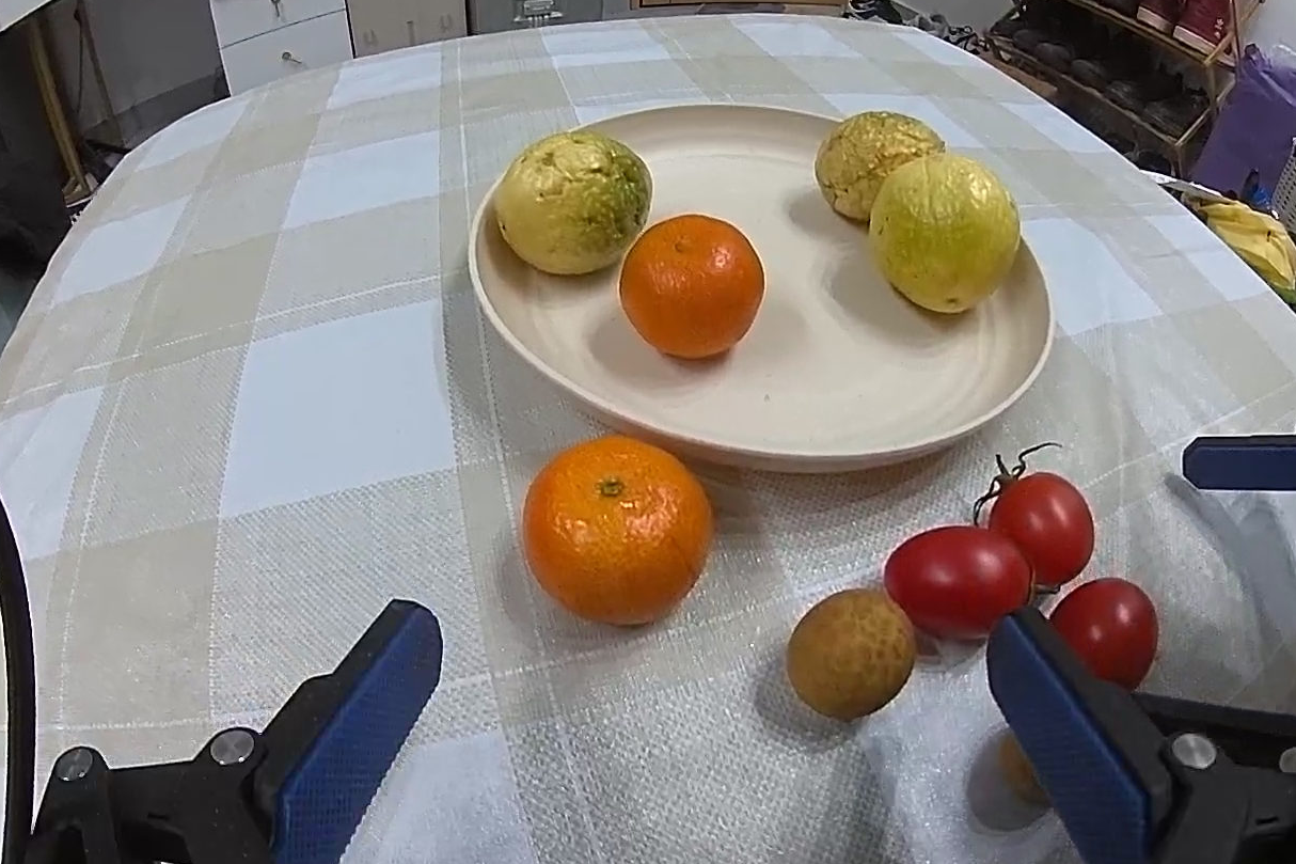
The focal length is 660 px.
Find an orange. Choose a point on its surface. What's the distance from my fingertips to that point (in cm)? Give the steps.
Where the fingertips would meet: pixel (711, 587), depth ~ 13.1 cm
Orange: pixel (613, 520), depth ~ 12.5 cm
Ahead = object depth - fingertip depth = 12.5 - 13.1 = -0.6 cm
Right of the fingertips ~ -1.9 cm
Down from the fingertips ~ -1.5 cm
Total distance = sqrt(ahead**2 + right**2 + down**2) = sqrt((-0.6)**2 + (-1.9)**2 + (-1.5)**2) = 2.5 cm
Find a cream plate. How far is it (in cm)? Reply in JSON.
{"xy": [844, 376], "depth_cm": 19.8}
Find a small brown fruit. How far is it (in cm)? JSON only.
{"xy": [850, 645], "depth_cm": 11.9}
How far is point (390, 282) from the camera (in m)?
0.215
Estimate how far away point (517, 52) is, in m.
0.379
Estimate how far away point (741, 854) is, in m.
0.111
